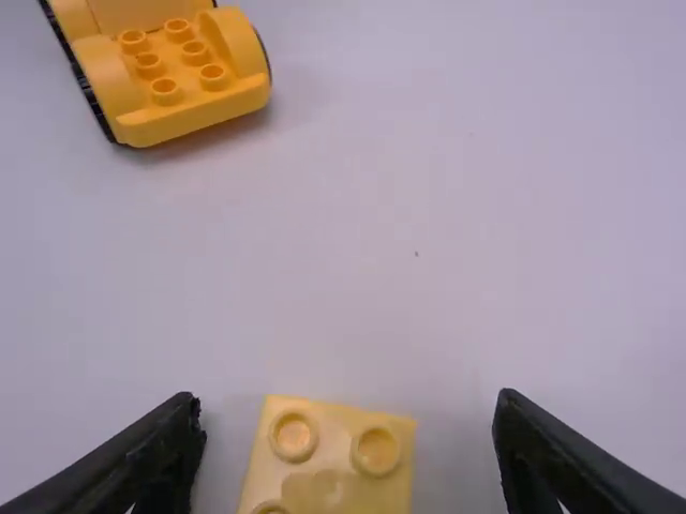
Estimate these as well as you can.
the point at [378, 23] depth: 207 mm
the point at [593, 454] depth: 64 mm
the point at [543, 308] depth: 124 mm
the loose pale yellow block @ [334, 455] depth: 81 mm
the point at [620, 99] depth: 185 mm
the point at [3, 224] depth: 129 mm
